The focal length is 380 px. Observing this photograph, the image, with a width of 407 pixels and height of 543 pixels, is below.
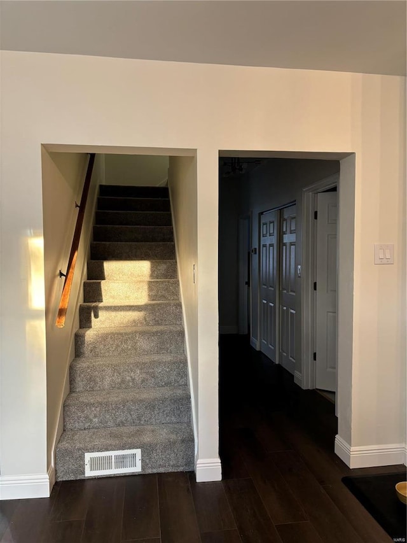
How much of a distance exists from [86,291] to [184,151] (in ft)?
5.57

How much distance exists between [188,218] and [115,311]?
1.02 metres

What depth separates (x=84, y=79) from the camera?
2.10m

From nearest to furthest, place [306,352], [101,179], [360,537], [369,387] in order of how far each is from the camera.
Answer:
[360,537] < [369,387] < [306,352] < [101,179]

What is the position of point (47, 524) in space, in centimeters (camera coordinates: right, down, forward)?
(-80, 129, 194)

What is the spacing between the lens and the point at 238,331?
20.9 ft

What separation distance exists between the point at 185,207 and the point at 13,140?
4.28 feet

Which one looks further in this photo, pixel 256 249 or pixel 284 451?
pixel 256 249

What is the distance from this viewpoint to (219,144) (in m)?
2.22

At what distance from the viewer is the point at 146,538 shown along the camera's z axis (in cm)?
184

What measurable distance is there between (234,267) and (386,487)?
14.6ft

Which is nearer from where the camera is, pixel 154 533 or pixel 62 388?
pixel 154 533

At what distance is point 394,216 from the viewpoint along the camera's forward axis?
239cm

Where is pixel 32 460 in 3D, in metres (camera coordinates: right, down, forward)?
(-0.97, 1.07, 2.15)

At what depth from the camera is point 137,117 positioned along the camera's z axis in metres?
2.15

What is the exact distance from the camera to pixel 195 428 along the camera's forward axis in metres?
2.42

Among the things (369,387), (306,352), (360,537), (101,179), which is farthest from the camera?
(101,179)

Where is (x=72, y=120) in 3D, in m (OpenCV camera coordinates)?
(-0.73, -0.83, 2.10)

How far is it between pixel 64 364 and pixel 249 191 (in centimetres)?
380

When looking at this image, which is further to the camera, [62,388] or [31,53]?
[62,388]

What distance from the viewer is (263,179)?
4875mm

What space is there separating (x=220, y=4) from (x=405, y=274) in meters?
1.84

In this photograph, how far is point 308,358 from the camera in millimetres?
3723
